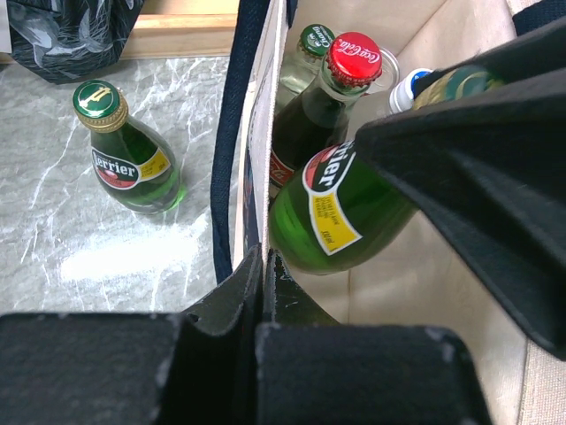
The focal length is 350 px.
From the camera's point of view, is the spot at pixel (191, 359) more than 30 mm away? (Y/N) Y
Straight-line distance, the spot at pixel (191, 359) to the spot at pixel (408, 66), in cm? 32.7 cm
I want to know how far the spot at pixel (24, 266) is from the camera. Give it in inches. 13.3 in
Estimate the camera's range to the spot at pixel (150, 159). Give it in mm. 263 mm
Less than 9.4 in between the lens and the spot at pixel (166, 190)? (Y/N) N
